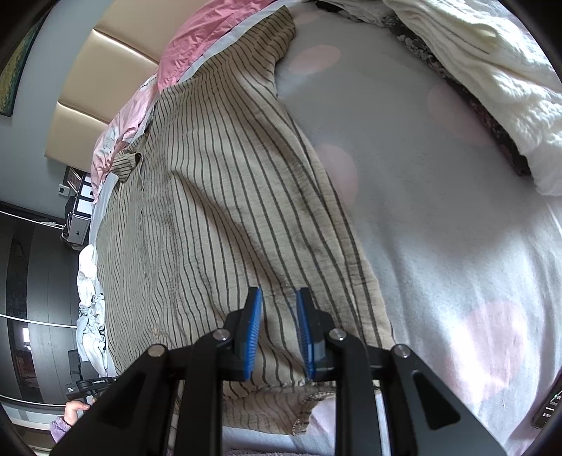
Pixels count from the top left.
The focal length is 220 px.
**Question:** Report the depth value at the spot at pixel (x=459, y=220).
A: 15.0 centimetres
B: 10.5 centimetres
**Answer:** B

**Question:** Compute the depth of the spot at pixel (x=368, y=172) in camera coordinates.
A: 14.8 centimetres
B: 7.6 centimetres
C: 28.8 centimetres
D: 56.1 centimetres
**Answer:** A

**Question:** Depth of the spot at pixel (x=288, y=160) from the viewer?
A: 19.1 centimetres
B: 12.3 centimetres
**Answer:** A

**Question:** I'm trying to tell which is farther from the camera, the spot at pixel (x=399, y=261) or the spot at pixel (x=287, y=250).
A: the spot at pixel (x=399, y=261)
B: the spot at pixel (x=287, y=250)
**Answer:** B

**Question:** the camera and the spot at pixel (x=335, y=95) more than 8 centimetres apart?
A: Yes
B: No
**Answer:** A

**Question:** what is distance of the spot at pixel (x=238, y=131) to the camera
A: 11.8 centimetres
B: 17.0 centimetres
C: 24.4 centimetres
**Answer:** C

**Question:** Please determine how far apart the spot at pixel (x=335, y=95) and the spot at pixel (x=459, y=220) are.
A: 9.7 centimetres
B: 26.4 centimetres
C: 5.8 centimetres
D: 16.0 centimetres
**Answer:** D

